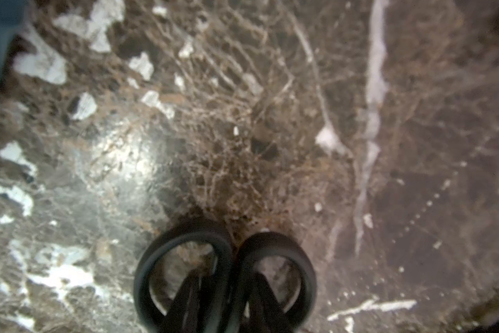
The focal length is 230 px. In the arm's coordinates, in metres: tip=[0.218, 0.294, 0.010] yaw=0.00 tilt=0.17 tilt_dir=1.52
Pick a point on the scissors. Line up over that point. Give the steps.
Scissors: pixel (205, 332)
Spot straight below the gripper: (220, 290)
Offset right in the image: about -0.006 m
Offset up in the image: about -0.013 m
Image right, in the arm's axes = (cos(yaw), sin(yaw)) = (cos(0.00), sin(0.00)) = (1.000, 0.000)
Image up, in the arm's axes = (-sin(yaw), cos(yaw)) = (0.000, 1.000)
Move = offset right * image right + offset up * image up = -0.006 * (1.000, 0.000) + (-0.013) * (0.000, 1.000) = (-0.006, -0.013) m
Goal = tip + move = (0.218, 0.294) + (-0.006, -0.013) = (0.212, 0.281) m
Length of the move = sqrt((-0.006)^2 + (-0.013)^2) = 0.014 m
Lined up to begin with (within 0.02 m)? 0.014 < 0.02, so yes
